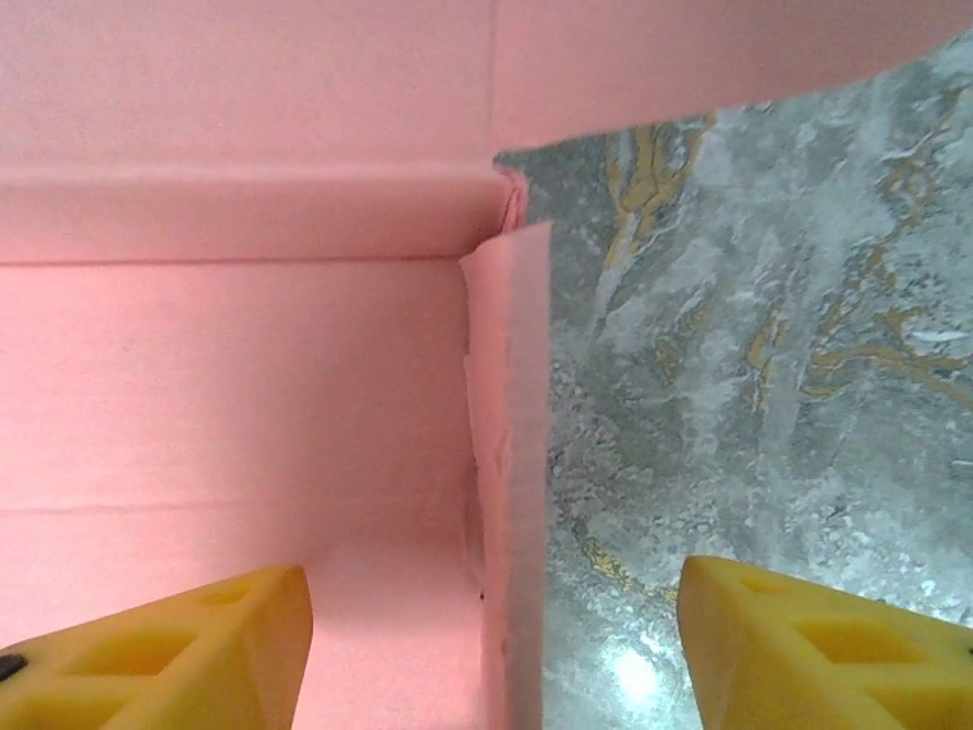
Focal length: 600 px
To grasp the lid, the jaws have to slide right.
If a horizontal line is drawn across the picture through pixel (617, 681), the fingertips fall above it.
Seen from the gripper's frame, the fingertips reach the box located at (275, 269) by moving 4cm left, 4cm up and 3cm forward.
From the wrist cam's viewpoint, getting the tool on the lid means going up.
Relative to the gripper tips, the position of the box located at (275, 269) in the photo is higher.
